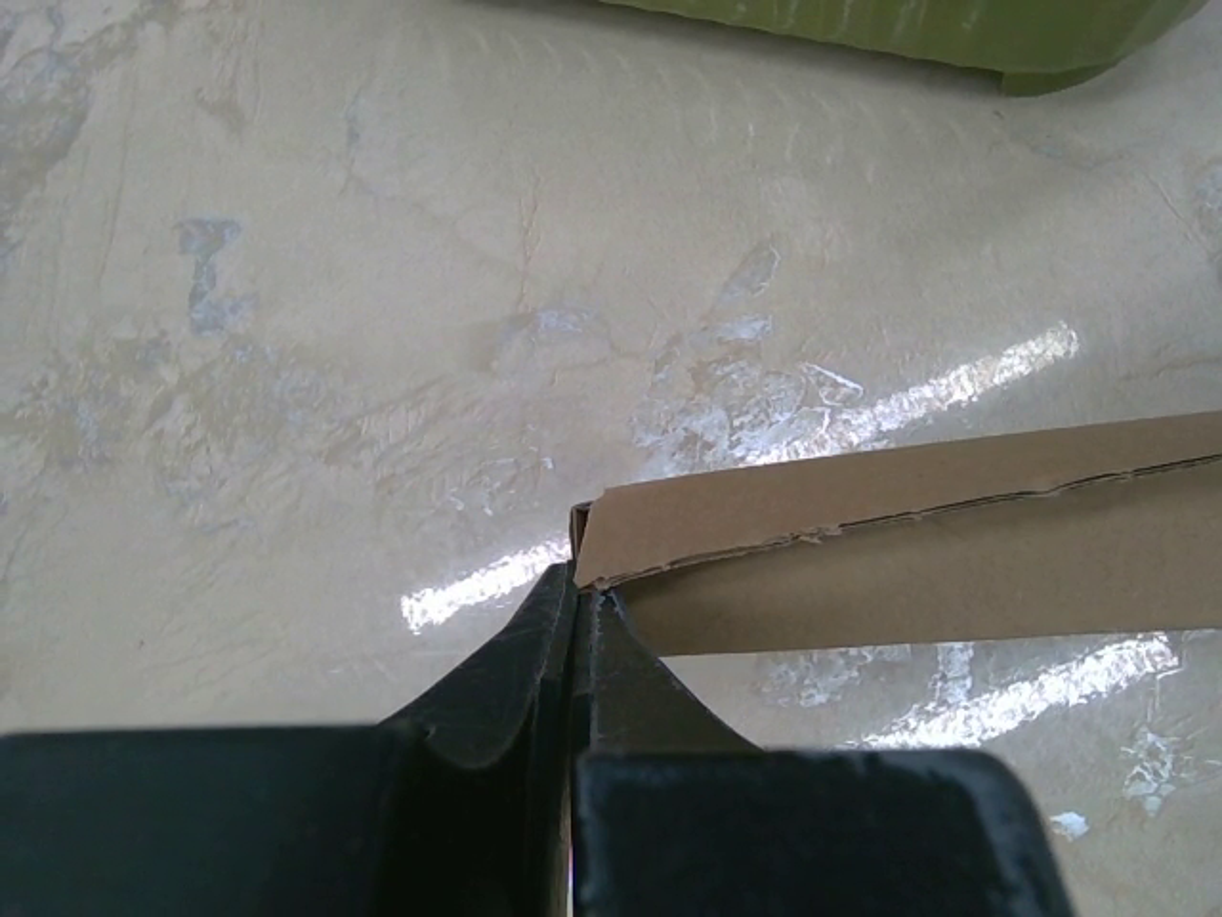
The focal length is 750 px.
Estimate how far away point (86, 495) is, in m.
0.33
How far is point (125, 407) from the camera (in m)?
0.33
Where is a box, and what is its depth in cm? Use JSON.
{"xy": [917, 545], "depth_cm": 14.0}
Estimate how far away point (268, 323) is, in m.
0.32
